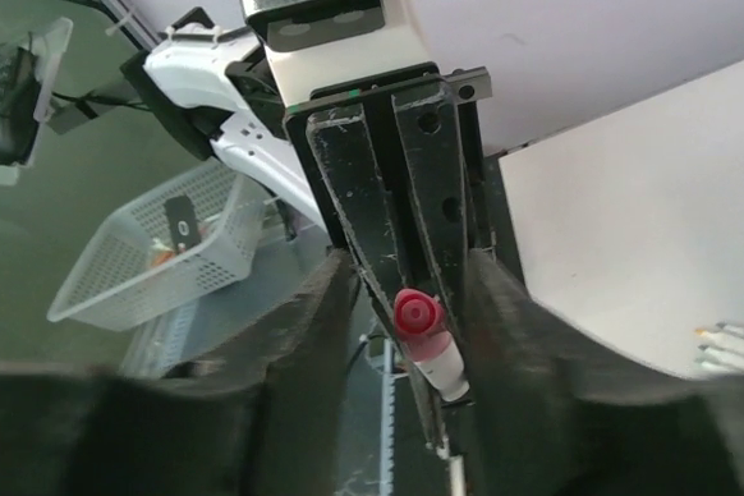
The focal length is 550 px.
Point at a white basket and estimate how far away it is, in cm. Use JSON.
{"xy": [118, 292], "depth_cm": 77.2}
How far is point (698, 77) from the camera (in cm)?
72.7
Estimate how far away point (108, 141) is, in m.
1.19
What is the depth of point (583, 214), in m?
0.61
